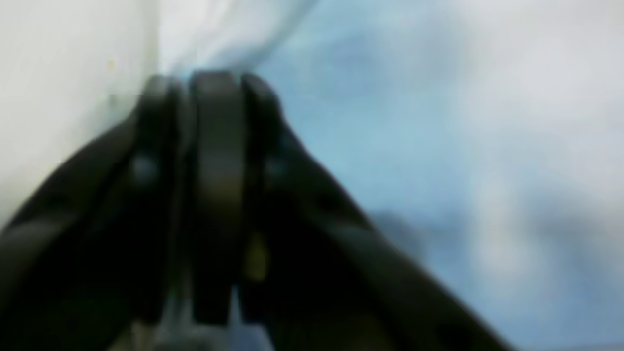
How far is point column 558, row 258 from where the picture was taken?
14.5cm

From the camera, how far is point column 344, row 89?
12.9cm

please estimate depth for point column 192, row 24
11.8cm

Which is the more faraway one, point column 486, row 278 or point column 150, row 179?
point column 486, row 278

How far away from the viewer does point column 554, row 85 sit?
13.5cm

What is the direct line distance between point column 461, row 33 and point column 192, row 24?
5.8cm

What depth would a depth sensor at the camera report for point column 461, row 33?
13.0cm

For the log: distance between point column 554, row 85 and point column 486, row 278?
4.5cm

